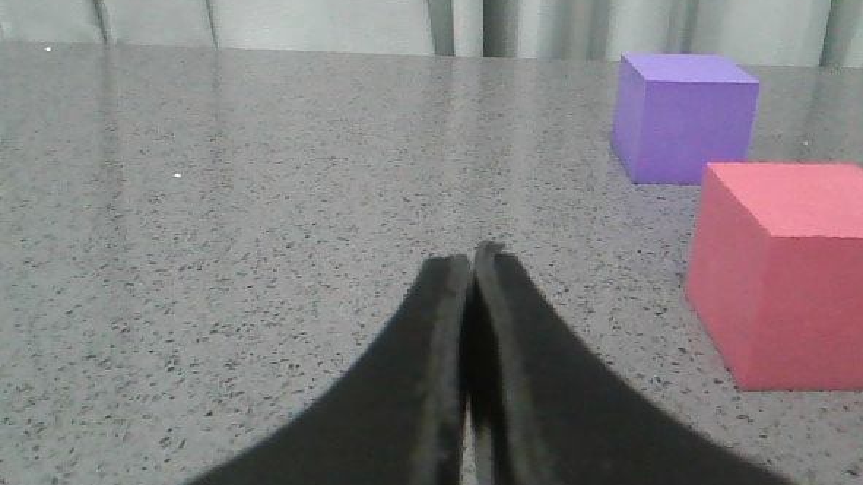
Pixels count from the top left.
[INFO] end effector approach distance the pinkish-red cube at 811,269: 10.0 centimetres
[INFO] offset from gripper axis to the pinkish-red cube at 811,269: 10.9 centimetres to the right, 4.7 centimetres down
